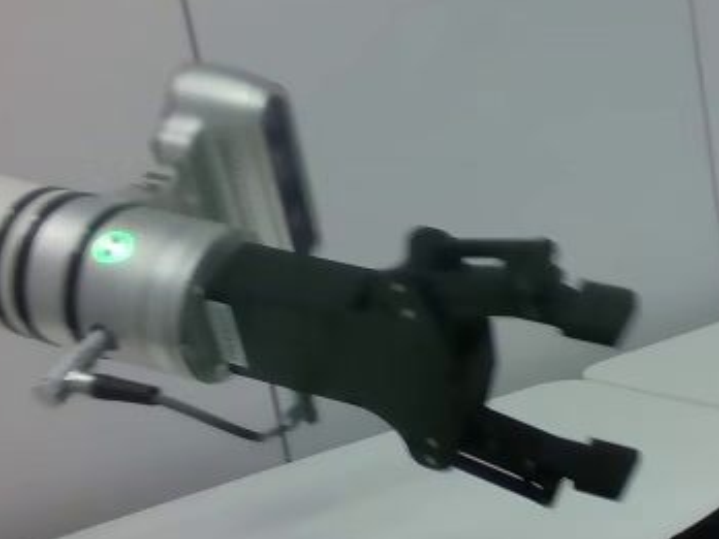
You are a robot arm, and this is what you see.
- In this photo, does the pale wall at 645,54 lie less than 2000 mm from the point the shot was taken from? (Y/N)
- Y
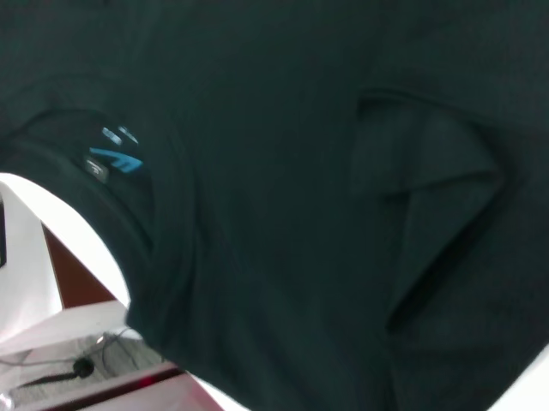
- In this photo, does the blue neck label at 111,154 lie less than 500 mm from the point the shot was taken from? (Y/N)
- Y
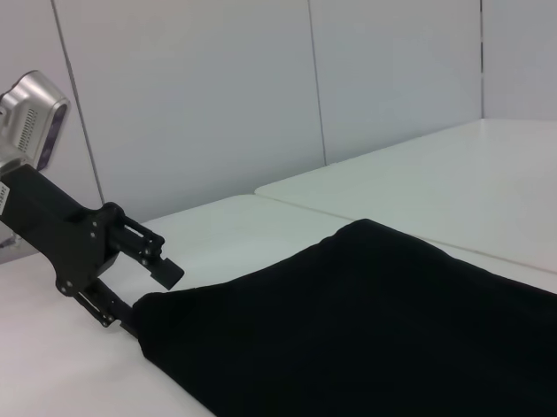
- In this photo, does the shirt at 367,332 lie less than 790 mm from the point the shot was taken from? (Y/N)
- Y
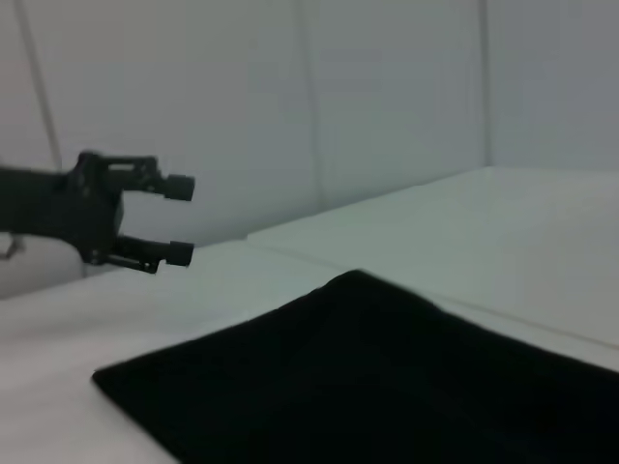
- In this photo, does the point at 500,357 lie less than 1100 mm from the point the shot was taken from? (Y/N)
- Y
